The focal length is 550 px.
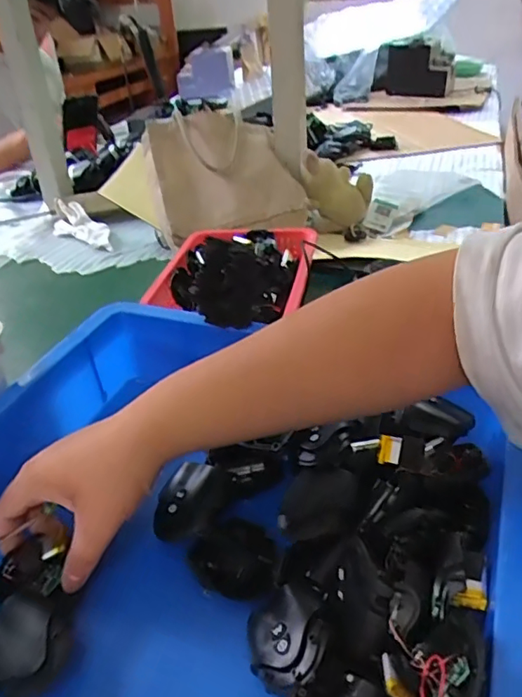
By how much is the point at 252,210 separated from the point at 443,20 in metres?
1.710

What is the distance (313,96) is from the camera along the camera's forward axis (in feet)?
5.568

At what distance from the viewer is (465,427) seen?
389 mm

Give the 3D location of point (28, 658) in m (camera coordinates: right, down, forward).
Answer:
(-0.129, 0.172, 0.307)

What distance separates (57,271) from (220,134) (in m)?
0.314

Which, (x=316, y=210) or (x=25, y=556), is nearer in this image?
(x=25, y=556)

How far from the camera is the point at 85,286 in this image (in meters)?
0.814

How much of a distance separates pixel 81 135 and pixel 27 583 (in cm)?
106.8

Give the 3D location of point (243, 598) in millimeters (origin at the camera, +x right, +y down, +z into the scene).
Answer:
(-11, 154, 340)

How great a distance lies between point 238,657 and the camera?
12.48 inches

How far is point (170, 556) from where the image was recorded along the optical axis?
36.8 cm

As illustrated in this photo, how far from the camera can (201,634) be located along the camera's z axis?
33.1 centimetres

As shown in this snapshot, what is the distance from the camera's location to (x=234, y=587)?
34.8 centimetres

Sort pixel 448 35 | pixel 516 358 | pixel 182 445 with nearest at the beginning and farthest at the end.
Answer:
pixel 516 358 → pixel 182 445 → pixel 448 35

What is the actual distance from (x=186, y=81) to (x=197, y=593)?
199.9 centimetres

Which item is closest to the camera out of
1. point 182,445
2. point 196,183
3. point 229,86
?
point 182,445

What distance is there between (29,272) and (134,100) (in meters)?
1.316

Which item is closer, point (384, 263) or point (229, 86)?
point (384, 263)

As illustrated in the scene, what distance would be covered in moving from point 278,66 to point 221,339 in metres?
0.456

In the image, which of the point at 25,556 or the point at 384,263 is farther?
the point at 384,263

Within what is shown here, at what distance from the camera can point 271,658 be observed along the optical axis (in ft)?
0.974

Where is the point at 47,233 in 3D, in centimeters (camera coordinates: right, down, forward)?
(-36.9, -19.8, 95.2)

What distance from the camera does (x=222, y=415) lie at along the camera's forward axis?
33.5 cm
